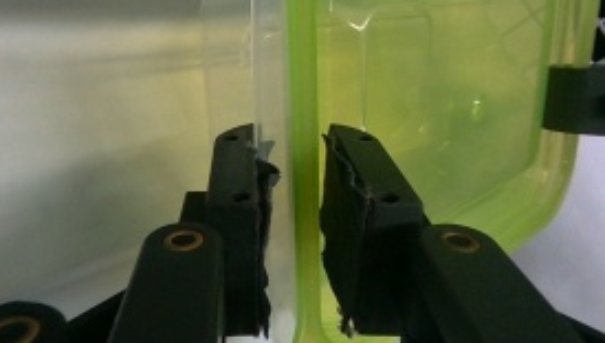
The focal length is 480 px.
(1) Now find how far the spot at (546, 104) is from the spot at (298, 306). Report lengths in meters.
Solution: 0.139 m.
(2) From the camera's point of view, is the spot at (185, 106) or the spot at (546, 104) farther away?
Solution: The spot at (546, 104).
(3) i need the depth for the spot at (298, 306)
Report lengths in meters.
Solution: 0.097 m.
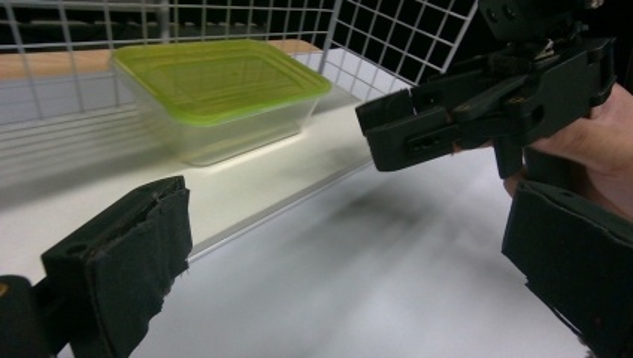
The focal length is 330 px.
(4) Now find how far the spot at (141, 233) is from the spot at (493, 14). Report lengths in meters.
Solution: 0.224 m.
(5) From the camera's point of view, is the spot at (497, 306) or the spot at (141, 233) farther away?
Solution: The spot at (497, 306).
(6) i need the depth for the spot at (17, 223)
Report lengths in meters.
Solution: 0.170 m.
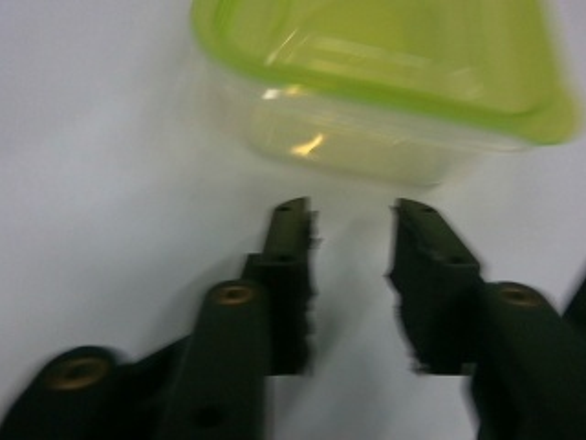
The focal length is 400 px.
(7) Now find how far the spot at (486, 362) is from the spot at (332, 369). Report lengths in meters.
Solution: 0.060 m.
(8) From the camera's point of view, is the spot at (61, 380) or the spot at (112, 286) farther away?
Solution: The spot at (112, 286).
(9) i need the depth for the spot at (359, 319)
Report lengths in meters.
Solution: 0.126 m.
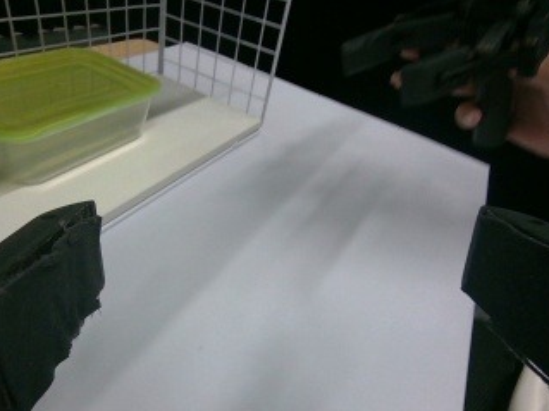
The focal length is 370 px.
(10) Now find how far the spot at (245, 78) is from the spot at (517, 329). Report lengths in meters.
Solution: 0.523 m.
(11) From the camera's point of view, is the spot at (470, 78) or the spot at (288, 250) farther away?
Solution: The spot at (288, 250).
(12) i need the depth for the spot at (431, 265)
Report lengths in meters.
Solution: 0.318 m.
